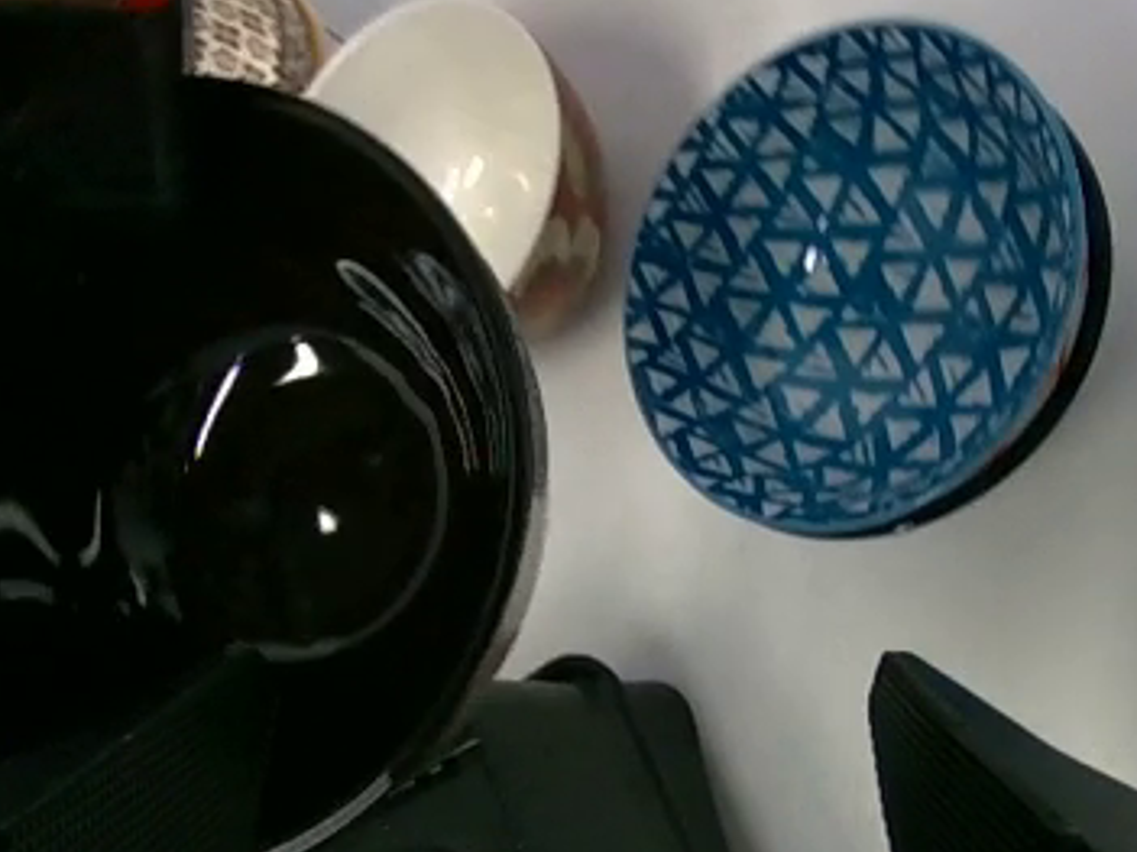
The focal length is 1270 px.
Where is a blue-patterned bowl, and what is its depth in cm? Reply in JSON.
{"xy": [863, 273], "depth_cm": 33.6}
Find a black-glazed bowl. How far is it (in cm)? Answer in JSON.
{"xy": [137, 445], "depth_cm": 22.1}
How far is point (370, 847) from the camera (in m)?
0.397
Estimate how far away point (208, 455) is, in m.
0.222
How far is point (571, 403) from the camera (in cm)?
41.2
